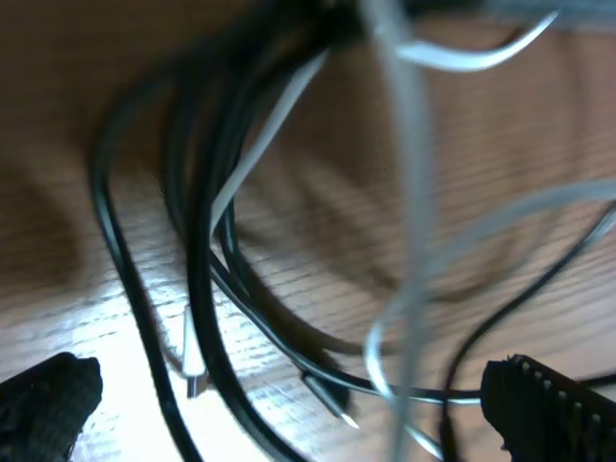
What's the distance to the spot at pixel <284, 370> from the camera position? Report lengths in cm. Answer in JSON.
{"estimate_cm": 14.3}
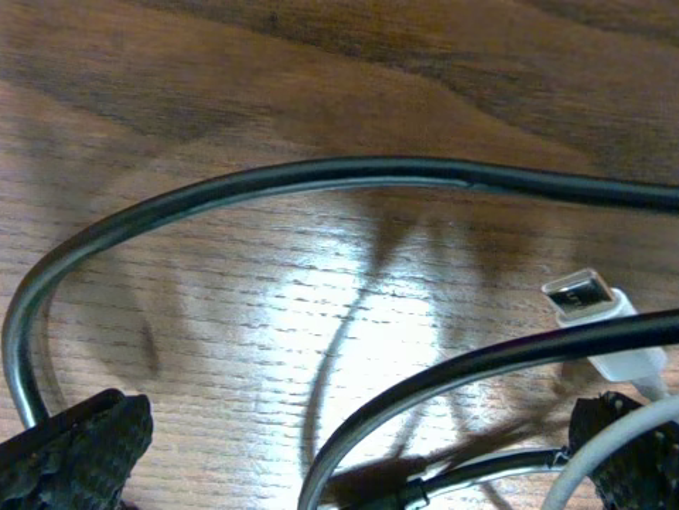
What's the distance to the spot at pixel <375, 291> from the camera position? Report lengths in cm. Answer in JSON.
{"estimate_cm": 9.3}
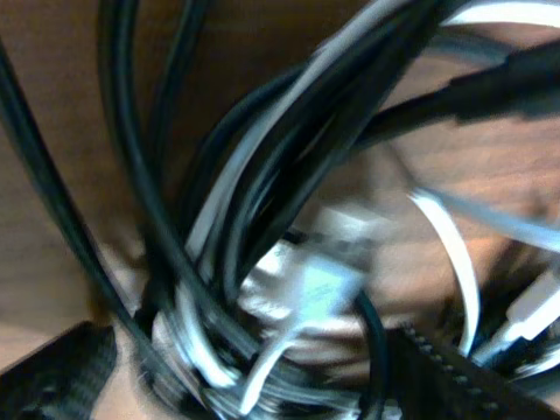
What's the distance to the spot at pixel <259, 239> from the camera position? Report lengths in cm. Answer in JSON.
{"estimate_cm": 7.4}
